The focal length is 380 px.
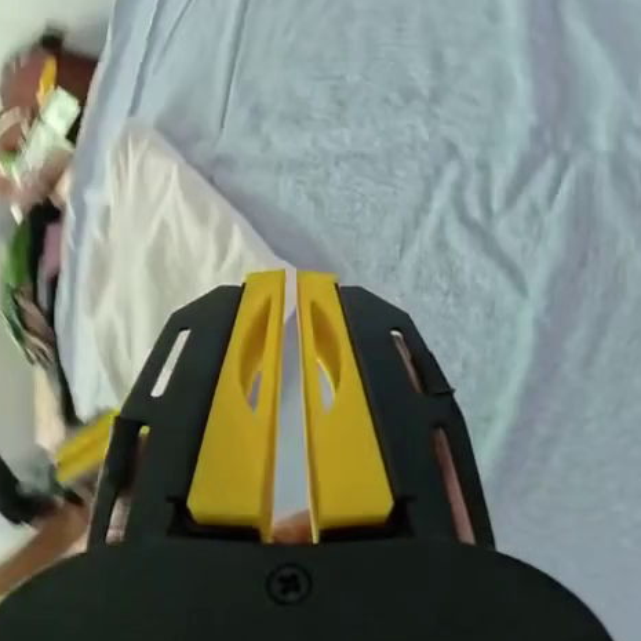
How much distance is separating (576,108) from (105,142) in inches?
27.01

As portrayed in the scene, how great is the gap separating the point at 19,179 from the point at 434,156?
2.44m

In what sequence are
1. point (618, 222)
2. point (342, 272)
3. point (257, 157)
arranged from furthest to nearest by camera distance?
point (257, 157)
point (342, 272)
point (618, 222)

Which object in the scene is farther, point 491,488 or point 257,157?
point 257,157

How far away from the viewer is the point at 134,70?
0.48 m

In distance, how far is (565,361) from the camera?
0.465 feet

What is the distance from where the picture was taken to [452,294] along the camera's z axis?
0.577 ft

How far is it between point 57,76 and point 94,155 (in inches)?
29.06

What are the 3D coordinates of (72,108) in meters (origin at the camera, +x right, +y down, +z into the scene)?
(-0.891, -0.751, 1.062)

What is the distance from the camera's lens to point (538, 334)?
0.490 ft

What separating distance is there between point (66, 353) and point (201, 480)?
0.79m

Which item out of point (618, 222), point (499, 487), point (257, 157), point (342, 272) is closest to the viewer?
point (618, 222)

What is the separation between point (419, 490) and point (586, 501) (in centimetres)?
12.9

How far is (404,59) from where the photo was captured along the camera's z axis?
7.23 inches

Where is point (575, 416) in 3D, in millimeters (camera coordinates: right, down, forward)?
(107, 42, 139)

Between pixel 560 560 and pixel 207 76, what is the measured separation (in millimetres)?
461

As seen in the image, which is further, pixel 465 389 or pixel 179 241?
pixel 179 241

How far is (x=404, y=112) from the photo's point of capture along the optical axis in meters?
0.19

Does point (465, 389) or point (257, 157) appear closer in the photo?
point (465, 389)

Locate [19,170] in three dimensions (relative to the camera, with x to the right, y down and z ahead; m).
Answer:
(-1.662, -0.805, 1.608)

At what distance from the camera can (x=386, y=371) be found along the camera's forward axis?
0.09m

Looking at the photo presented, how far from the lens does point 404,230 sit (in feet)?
0.63

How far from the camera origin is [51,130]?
3.988 feet
